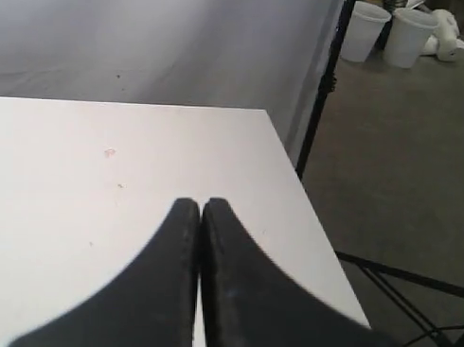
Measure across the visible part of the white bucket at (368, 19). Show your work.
Real size ≈ 34.9 cm
Opposite edges: (357, 62), (374, 5)
Size in the image = √((374 - 357)² + (62 - 5)²) = 59 px
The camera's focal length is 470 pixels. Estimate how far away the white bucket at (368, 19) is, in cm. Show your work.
Depth = focal length · real size / size in the image = 470 · 34.9 / 59 = 278.0 cm
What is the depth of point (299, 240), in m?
0.593
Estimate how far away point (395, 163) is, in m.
2.008
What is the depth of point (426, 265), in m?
1.563
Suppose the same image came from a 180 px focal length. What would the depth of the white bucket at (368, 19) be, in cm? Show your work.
Depth = focal length · real size / size in the image = 180 · 34.9 / 59 = 106.5 cm
